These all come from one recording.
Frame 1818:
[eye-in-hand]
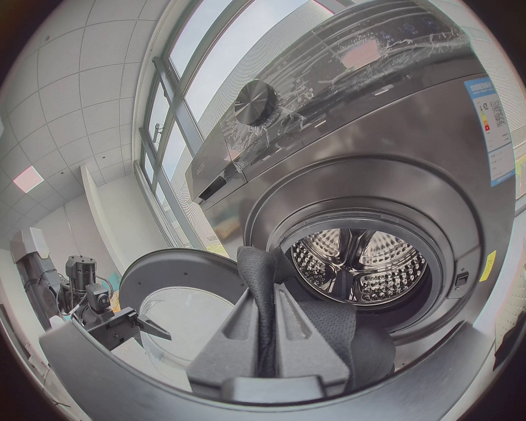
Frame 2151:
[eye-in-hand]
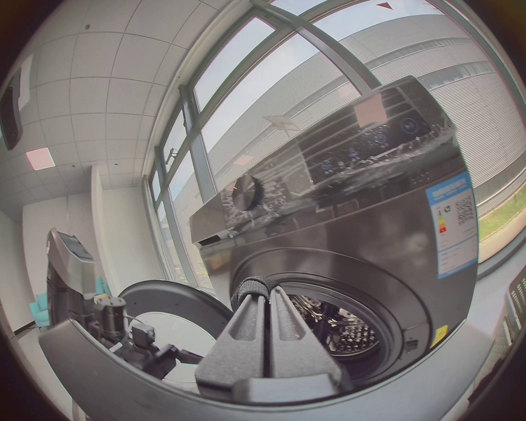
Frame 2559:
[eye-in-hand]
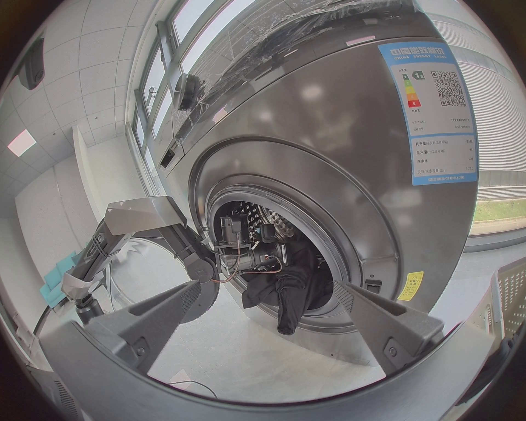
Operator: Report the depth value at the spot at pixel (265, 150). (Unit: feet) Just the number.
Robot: 0.5
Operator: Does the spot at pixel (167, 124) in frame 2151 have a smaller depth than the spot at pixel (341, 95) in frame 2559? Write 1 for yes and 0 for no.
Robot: 0
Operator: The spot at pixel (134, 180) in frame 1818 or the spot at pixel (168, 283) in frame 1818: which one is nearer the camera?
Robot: spot at pixel (168, 283) in frame 1818
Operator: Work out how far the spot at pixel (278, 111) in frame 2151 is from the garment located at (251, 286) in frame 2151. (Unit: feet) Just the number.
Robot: 3.7
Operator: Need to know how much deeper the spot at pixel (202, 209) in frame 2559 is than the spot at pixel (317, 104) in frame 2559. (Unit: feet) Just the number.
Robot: 0.7
